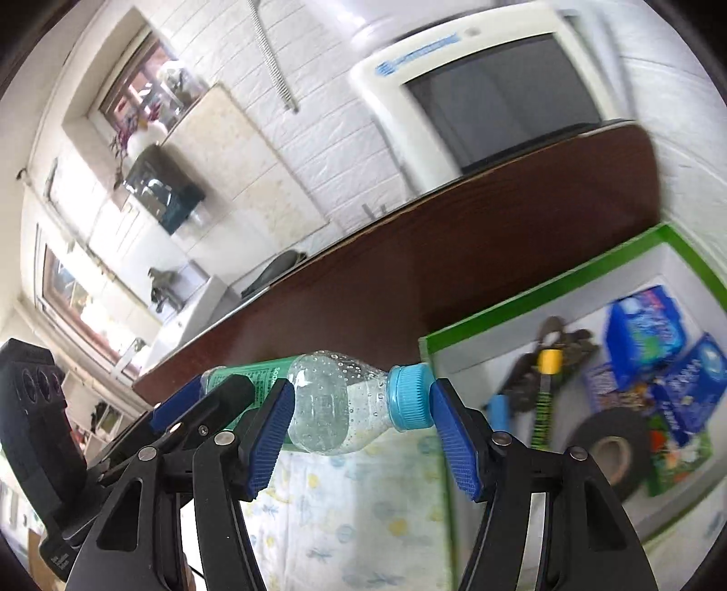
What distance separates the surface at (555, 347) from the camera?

Depth: 164 mm.

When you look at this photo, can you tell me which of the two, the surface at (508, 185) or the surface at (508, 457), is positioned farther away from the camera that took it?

Farther: the surface at (508, 185)

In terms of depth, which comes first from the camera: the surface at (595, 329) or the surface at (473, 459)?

The nearer one is the surface at (473, 459).

